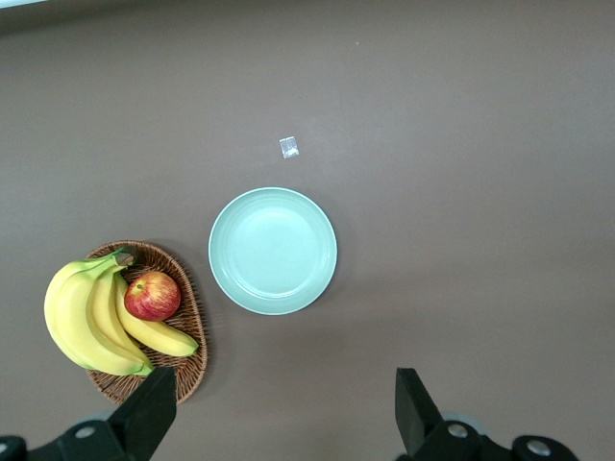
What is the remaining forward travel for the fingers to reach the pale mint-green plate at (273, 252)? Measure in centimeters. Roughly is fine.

43 centimeters

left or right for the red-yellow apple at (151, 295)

Left

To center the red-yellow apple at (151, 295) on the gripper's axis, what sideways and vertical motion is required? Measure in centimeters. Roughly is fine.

Left 22 centimeters and down 6 centimeters

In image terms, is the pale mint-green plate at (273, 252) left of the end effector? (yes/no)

Yes

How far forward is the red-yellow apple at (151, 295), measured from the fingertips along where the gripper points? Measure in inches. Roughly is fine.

15 inches

